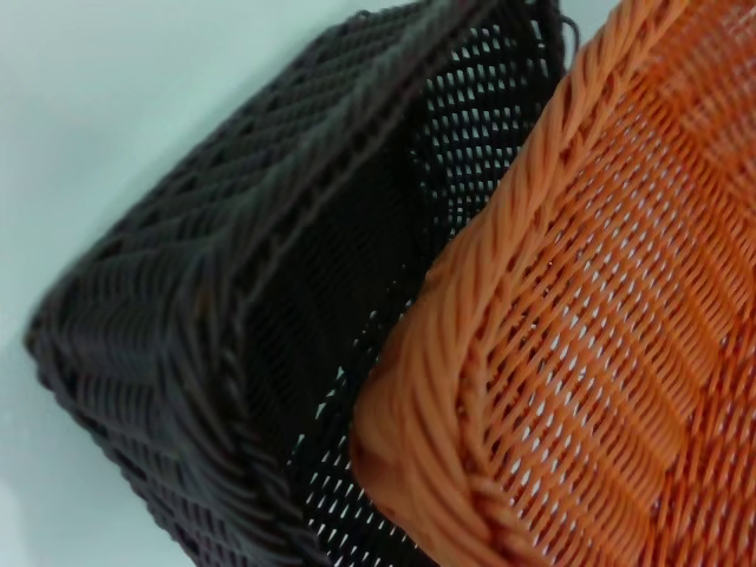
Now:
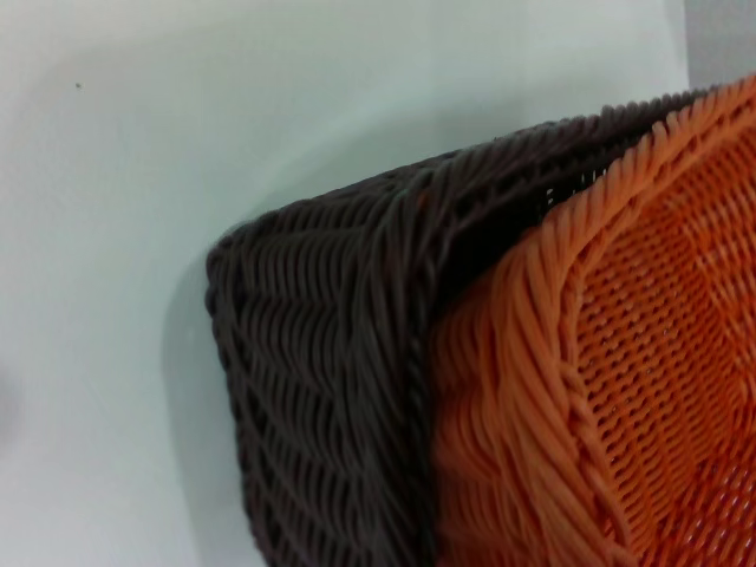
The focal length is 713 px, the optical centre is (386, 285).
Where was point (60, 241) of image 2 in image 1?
out of view
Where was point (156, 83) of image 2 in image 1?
out of view
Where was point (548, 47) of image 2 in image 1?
out of view
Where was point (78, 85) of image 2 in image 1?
out of view
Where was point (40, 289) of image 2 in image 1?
out of view
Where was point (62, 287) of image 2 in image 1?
out of view
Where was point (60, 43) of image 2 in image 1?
out of view
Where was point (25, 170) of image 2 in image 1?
out of view
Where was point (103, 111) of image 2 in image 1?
out of view
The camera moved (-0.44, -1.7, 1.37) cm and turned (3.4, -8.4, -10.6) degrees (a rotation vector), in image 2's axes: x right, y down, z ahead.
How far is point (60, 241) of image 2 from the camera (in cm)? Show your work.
In image 1: out of view, so can't triangulate
Depth by eye ≈ 19.3 cm
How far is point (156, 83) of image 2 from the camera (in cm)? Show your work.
In image 1: out of view, so can't triangulate
Depth by eye ≈ 20.7 cm
